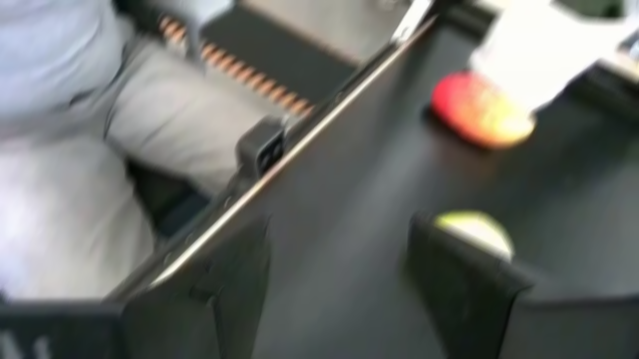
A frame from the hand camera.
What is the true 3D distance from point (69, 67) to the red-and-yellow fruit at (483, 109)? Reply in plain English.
Close to 51.0 centimetres.

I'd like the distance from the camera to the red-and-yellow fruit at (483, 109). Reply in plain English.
The camera is 36.9 centimetres from the red-and-yellow fruit at (483, 109).

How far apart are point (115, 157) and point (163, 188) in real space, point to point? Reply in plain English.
Approximately 8.2 centimetres.

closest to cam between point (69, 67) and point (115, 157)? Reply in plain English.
Point (69, 67) is in front.

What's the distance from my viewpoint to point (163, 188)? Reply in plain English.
Its depth is about 53.4 centimetres.

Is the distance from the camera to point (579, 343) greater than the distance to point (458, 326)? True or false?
false

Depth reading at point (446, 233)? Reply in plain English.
9.0 centimetres, roughly.

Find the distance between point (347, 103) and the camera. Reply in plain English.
40.8 centimetres or so.

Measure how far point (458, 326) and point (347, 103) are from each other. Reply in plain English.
Just about 35.5 centimetres.

